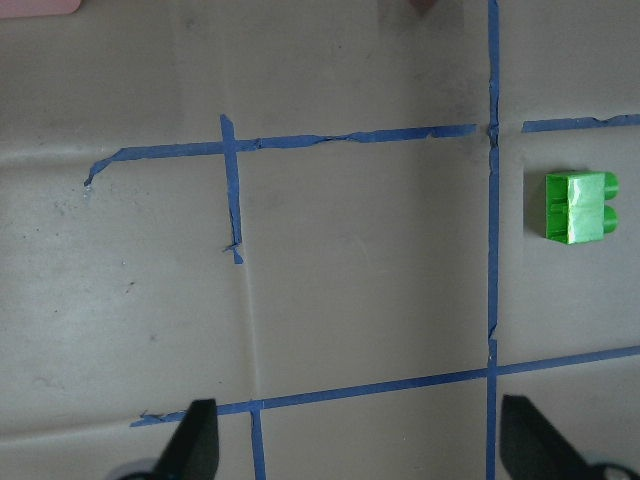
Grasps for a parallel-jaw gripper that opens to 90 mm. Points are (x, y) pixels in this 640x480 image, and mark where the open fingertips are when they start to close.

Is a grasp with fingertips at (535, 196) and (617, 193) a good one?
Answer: Yes

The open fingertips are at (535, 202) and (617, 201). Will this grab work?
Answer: Yes

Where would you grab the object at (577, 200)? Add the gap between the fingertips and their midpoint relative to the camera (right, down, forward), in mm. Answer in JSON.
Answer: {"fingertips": [[538, 208], [613, 202]], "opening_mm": 79, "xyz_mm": [242, -33, 441]}

